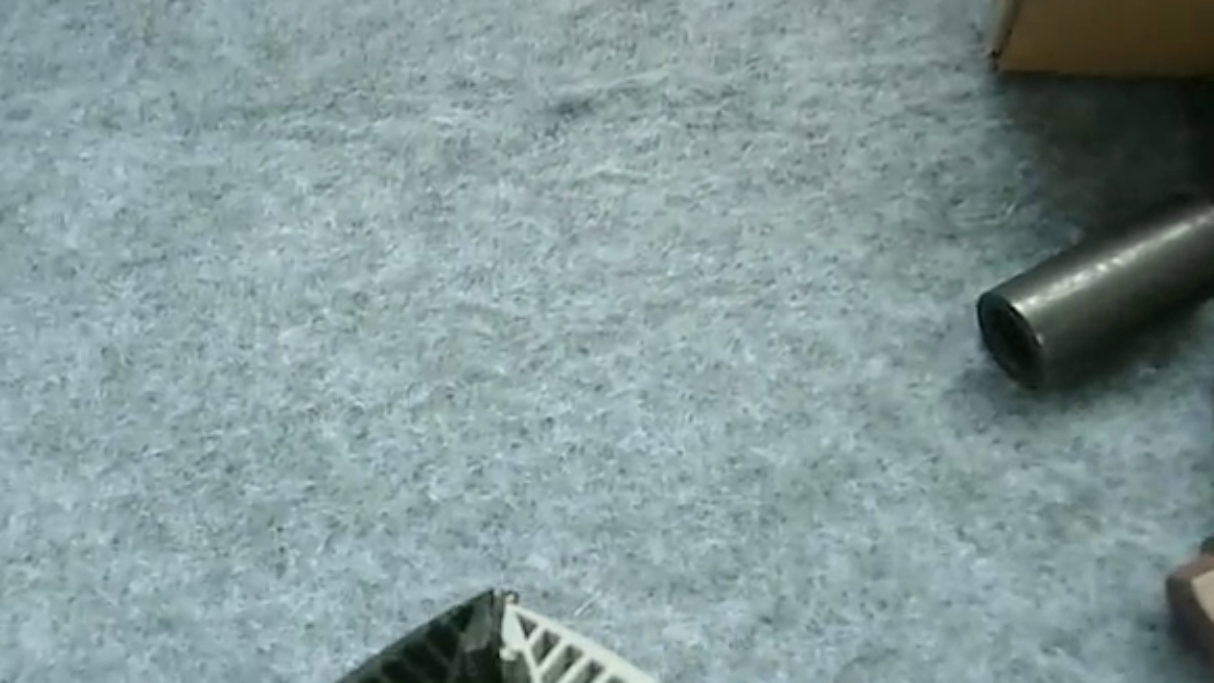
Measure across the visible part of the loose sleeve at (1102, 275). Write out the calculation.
Real span ≈ 1.7 cm
Edges: (1084, 241), (1134, 336)
Span in pixels = √((1134 - 1084)² + (336 - 241)²) = 107 px
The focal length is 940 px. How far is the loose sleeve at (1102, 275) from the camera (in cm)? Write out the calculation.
Depth = focal length × real span / span in pixels = 940 × 1.7 / 107 = 14.9 cm
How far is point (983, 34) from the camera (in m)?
0.176
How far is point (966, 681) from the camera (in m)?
0.148
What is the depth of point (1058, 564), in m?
0.150
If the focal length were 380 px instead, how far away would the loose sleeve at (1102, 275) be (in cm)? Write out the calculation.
Depth = focal length × real span / span in pixels = 380 × 1.7 / 107 = 6.0 cm
